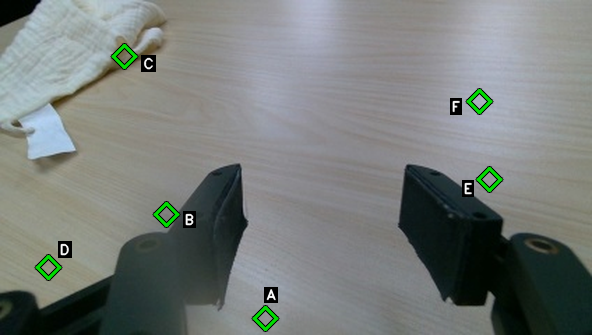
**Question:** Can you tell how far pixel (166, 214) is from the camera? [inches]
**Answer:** 7.1

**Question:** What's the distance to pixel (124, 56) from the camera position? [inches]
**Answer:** 12.8

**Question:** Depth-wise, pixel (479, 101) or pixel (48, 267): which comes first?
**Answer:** pixel (48, 267)

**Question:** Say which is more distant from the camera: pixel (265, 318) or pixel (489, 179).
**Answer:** pixel (489, 179)

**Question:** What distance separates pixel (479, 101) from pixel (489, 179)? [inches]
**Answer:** 2.8

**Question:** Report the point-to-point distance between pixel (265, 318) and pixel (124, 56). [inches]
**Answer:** 12.5

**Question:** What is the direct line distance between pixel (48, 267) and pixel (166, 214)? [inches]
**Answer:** 2.6

